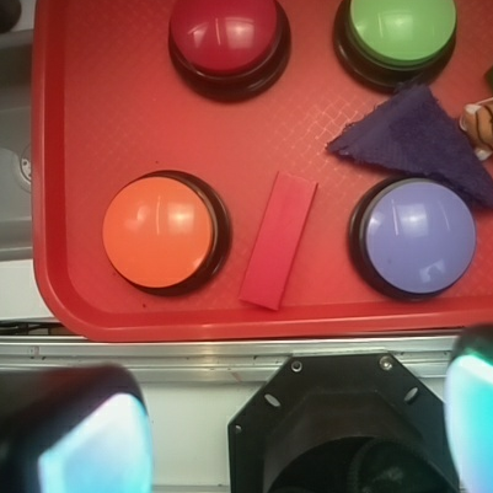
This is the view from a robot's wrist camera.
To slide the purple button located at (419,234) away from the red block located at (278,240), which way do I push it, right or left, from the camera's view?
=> right
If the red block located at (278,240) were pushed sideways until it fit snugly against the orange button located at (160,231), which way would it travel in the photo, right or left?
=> left
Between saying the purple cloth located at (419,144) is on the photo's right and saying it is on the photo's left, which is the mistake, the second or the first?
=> the second
